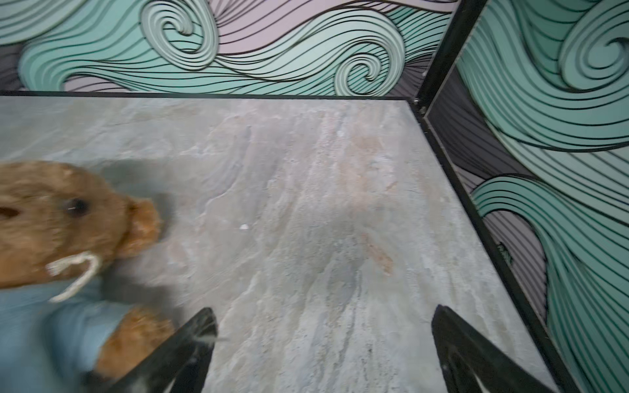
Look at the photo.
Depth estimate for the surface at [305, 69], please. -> About 44.1 cm
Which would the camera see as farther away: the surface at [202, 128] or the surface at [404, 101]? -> The surface at [404, 101]
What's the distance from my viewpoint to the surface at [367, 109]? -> About 44.3 cm
